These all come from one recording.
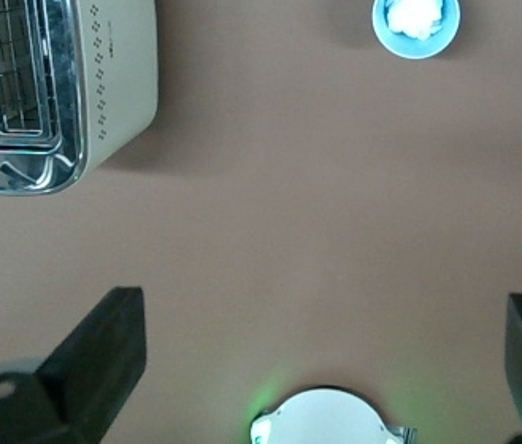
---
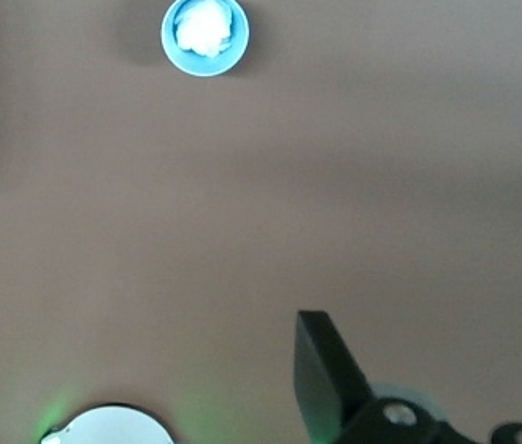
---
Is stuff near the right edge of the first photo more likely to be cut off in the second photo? no
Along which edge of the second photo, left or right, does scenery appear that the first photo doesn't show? right
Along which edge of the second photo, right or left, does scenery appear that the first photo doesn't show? right
